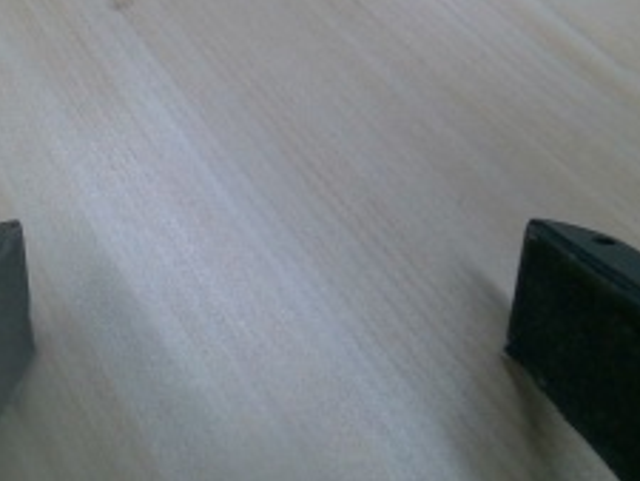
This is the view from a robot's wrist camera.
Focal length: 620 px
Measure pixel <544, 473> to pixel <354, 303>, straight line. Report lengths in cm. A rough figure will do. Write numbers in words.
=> Four centimetres.
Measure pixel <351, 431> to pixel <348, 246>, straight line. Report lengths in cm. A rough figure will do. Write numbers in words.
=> Three centimetres.
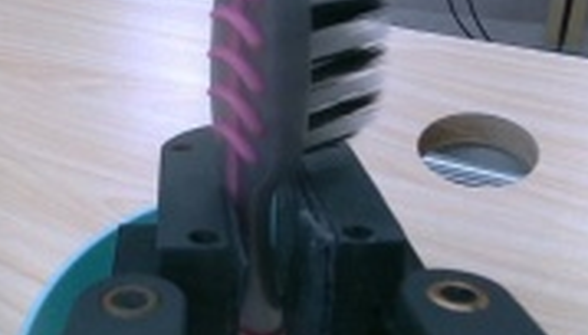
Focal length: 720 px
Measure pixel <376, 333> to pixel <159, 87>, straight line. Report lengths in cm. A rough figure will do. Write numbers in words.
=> Thirty-two centimetres.
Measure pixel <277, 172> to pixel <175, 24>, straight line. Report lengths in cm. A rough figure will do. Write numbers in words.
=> Thirty-six centimetres.
